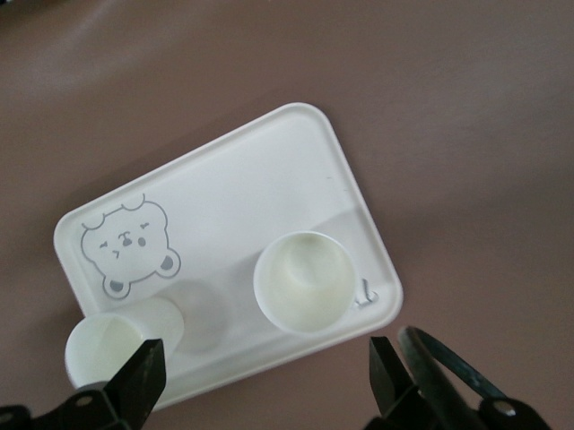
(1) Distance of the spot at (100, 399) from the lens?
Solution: 4.1 inches.
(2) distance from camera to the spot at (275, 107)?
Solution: 12.9 inches.
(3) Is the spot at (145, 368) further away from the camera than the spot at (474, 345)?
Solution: No.
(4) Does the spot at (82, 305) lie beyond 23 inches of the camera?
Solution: No.
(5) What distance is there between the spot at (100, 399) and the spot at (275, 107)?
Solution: 11.0 inches.
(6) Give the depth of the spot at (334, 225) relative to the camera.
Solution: 12.8 inches.
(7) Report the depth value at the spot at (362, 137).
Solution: 12.6 inches.
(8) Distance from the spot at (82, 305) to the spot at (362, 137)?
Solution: 12.9 inches.
